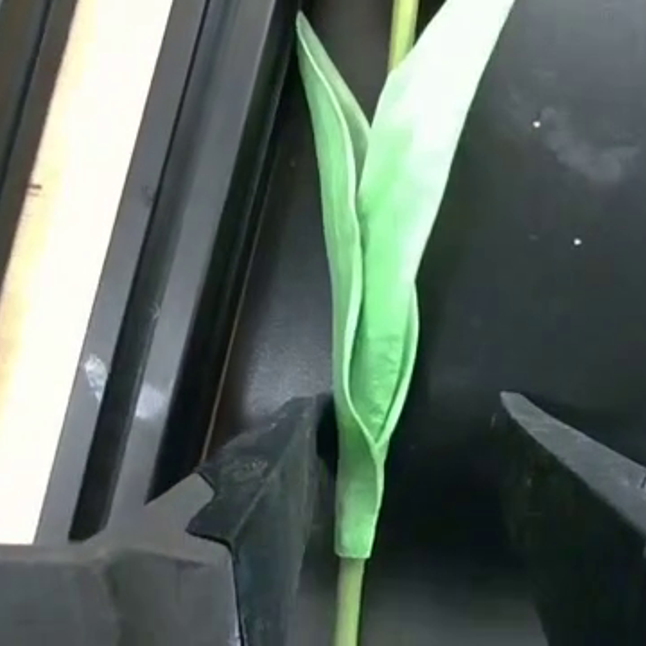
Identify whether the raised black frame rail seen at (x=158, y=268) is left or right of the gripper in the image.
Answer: left
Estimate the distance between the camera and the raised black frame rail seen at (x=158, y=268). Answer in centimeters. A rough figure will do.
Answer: 13cm
